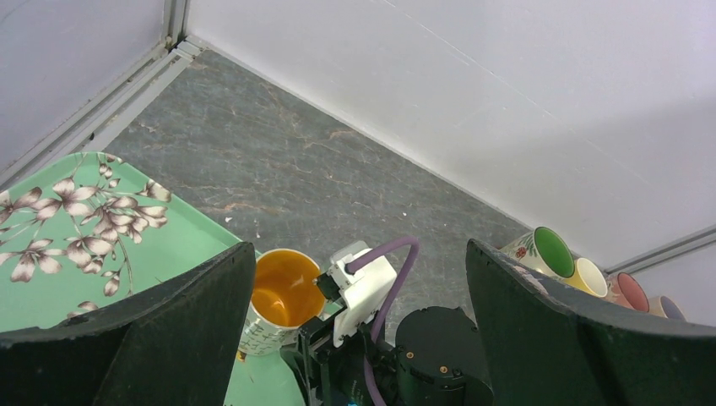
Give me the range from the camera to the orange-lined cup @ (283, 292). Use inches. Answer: 18.3 inches
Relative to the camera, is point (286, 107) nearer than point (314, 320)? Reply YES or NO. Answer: NO
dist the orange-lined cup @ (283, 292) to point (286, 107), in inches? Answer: 14.8 inches
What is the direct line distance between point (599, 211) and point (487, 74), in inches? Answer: 17.9 inches
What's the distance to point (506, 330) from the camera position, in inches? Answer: 4.2 inches
